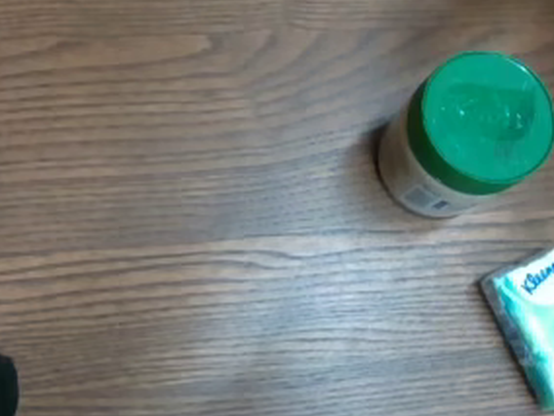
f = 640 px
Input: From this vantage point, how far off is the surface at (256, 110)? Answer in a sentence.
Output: From the lens, the surface at (256, 110) is about 0.364 metres away.
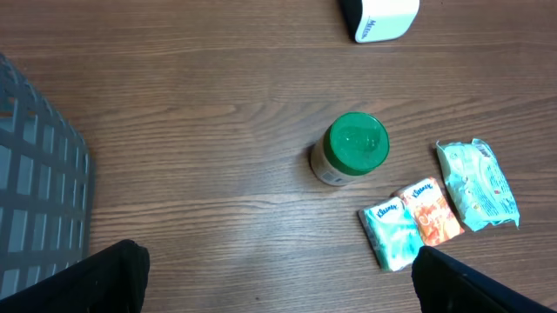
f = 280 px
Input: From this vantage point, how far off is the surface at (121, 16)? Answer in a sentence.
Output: From the lens, the surface at (121, 16) is about 0.393 metres away.
